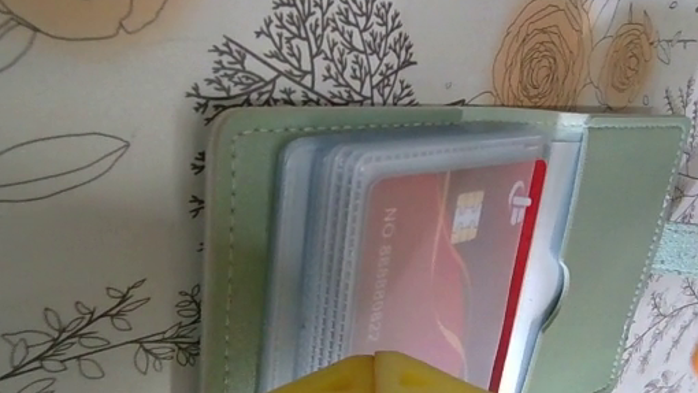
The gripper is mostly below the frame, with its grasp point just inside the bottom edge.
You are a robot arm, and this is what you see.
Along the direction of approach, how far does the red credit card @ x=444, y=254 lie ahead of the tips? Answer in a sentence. The forward offset of the red credit card @ x=444, y=254 from the gripper's fingertips along the gripper's pointing direction is 2.2 centimeters.
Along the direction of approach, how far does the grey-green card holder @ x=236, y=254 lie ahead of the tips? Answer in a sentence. Projected onto the approach axis, the distance from the fingertips to the grey-green card holder @ x=236, y=254 comes to 0.9 centimeters.
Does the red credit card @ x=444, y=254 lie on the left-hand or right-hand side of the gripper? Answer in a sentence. The red credit card @ x=444, y=254 lies to the gripper's right.
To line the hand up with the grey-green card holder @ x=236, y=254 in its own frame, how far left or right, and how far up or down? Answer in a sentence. To center the grey-green card holder @ x=236, y=254 on the tool axis, the gripper moves 2.4 centimeters left and 2.1 centimeters up.
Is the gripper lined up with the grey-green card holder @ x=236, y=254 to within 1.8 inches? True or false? true
